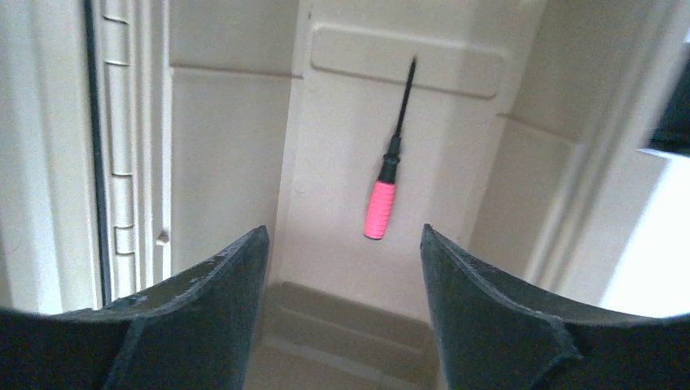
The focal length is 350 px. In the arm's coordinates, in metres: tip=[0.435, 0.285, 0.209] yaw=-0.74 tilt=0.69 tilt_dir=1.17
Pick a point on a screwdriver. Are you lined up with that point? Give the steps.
Screwdriver: pixel (379, 209)
Spot straight below the gripper: (397, 167)
Error right in the image ≈ -0.013 m
Error up in the image ≈ -0.038 m
Image right, in the arm's axes = (cos(yaw), sin(yaw)) = (cos(-0.74), sin(-0.74)) = (0.738, -0.674)
Image up, in the arm's axes = (-sin(yaw), cos(yaw)) = (0.674, 0.738)
Move = error right × image right + error up × image up = -0.013 × (0.738, -0.674) + (-0.038) × (0.674, 0.738) = (-0.035, -0.019) m
Target = tip + move = (0.435, 0.285) + (-0.035, -0.019) = (0.400, 0.266) m
Distance to move = √((-0.035)² + (-0.019)²) = 0.040 m
Lined up (within 0.02 m)? 0.040 ≥ 0.02, so no
